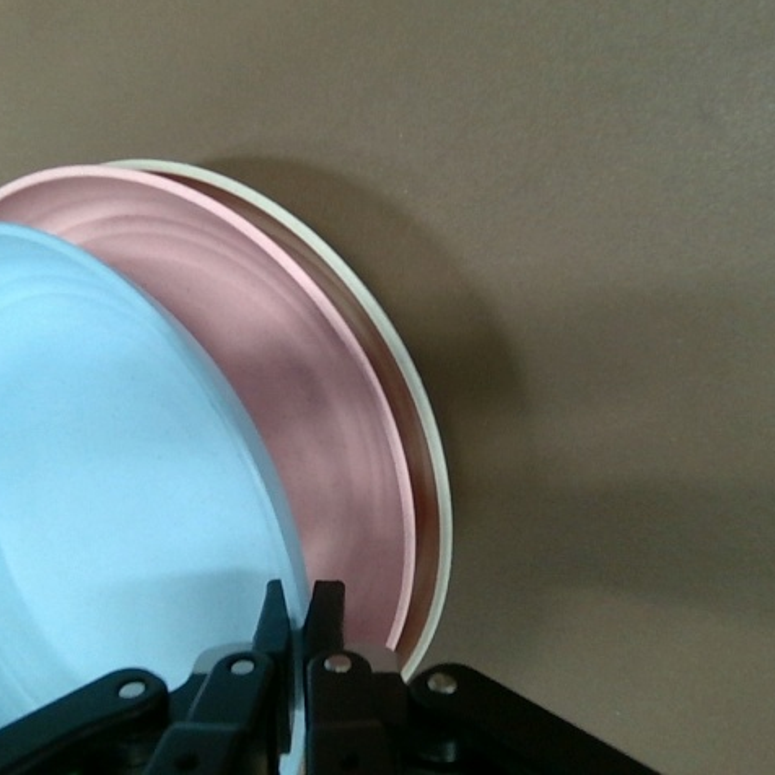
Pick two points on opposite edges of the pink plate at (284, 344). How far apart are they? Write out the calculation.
True span: about 16.2 cm
Edge pixels: (59, 168), (414, 547)
Span in the image = sqrt((414 - 59)^2 + (547 - 168)^2) = 519 px
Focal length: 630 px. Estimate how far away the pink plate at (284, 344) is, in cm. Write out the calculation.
Depth = focal length * true span / span in the image = 630 * 16.2 / 519 = 19.7 cm
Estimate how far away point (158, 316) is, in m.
0.154
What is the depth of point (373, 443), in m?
0.191
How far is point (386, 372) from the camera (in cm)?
18.5
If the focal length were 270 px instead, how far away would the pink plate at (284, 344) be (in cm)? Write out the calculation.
Depth = focal length * true span / span in the image = 270 * 16.2 / 519 = 8.4 cm
